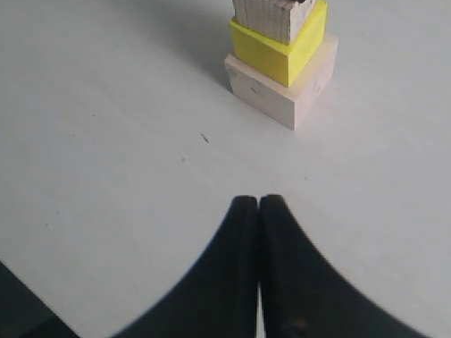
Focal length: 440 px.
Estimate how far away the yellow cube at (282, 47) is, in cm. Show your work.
Physical size ≈ 8.0 cm
Edges: (237, 57), (322, 39)
Apparent size = √((322 - 237)² + (57 - 39)²) = 87 px
Depth = focal length · physical size / apparent size = 440 · 8.0 / 87 = 40.5 cm
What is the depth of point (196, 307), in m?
0.068
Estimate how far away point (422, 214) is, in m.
0.426
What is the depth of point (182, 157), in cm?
47.3
